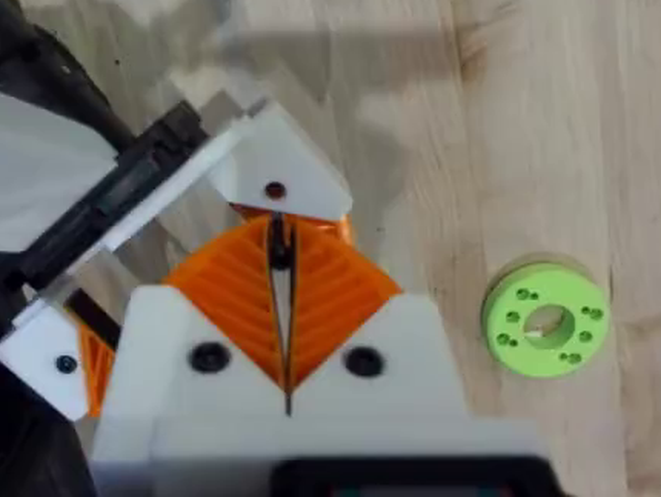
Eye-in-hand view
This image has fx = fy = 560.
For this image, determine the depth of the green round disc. 43.6 cm.
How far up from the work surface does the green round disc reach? 2.2 cm.
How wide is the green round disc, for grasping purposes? 9.2 cm.
